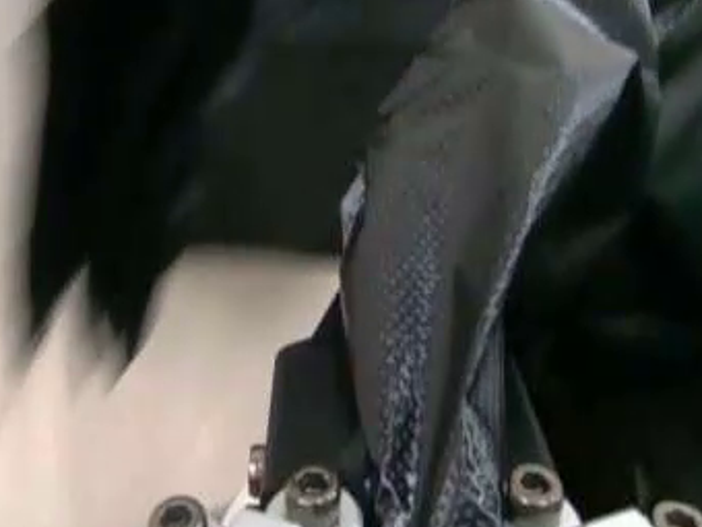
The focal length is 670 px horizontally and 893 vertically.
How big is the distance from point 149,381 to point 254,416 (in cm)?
9.6

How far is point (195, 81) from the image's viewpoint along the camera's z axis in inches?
11.14

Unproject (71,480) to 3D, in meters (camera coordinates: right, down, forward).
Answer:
(-0.174, 0.101, 0.405)

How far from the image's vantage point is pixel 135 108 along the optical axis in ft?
0.91

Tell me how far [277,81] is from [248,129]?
2.5 cm

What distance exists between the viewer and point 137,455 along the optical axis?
0.43m

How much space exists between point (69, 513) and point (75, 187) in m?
0.20

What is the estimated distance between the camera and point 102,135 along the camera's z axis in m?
0.28

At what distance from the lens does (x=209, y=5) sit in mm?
275

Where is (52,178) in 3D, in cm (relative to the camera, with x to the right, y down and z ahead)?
(-12.5, -2.6, 28.0)

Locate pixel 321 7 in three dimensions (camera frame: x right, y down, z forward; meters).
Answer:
(-0.016, -0.102, 0.369)

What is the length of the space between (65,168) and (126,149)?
0.087 feet

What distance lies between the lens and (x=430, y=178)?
113 mm

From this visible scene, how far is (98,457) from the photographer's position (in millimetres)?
414

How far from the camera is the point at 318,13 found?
14.55 inches

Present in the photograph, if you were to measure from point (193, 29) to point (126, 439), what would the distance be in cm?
23.0

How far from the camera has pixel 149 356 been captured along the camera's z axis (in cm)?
41.7
